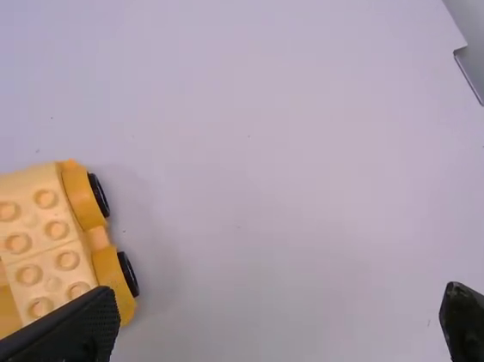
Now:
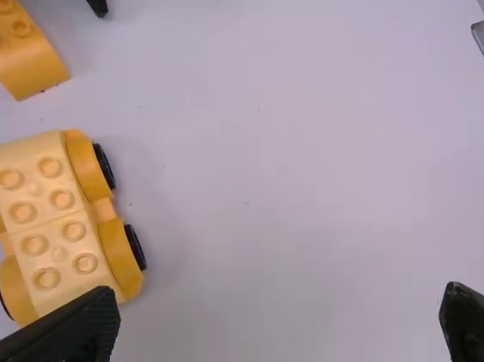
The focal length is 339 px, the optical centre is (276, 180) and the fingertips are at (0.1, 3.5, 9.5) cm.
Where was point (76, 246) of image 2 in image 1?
[69, 275]
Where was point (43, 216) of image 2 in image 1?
[38, 247]
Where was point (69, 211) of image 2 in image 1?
[63, 241]
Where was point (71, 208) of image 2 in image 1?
[66, 237]
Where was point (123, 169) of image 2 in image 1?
[117, 197]
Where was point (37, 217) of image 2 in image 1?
[32, 247]
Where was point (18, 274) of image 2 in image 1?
[12, 304]
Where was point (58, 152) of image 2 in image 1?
[54, 183]
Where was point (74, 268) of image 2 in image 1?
[67, 297]
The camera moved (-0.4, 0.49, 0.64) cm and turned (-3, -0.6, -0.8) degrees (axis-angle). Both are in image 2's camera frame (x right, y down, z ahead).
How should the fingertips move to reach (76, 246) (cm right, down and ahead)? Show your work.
Same point in image 1: (69, 275)
Lens distortion: small
With the camera's turn undone = (69, 275) rotated by (3, 0.6, 0.8) degrees = (75, 253)
Shift in y = 253 - 246 = 7 px, too small to triangulate
Depth ≈ 15.3 cm
Right of the camera = (x - centre x) × depth / focal length = (76 - 276) × 15.3 / 339 = -9.0 cm
Down from the camera = (y - centre y) × depth / focal length = (246 - 180) × 15.3 / 339 = 3.0 cm
Offset = (right, down, depth) - fingertips = (-9.0, 3.0, 15.3) - (0.1, 3.5, 9.5) = (-9.1, -0.5, 5.8) cm
Between the fingers? no
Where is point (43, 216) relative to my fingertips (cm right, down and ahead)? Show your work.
Same point in image 1: (38, 247)
Lens distortion: small
With the camera's turn undone = (38, 247) rotated by (3, 0.6, 0.8) degrees = (45, 225)
Shift in y = 225 - 216 = 9 px, too small to triangulate
Depth ≈ 15.1 cm
Right of the camera = (x - centre x) × depth / focal length = (43 - 276) × 15.1 / 339 = -10.4 cm
Down from the camera = (y - centre y) × depth / focal length = (216 - 180) × 15.1 / 339 = 1.6 cm
Offset = (right, down, depth) - fingertips = (-10.4, 1.6, 15.1) - (0.1, 3.5, 9.5) = (-10.5, -1.9, 5.6) cm
Between the fingers? no
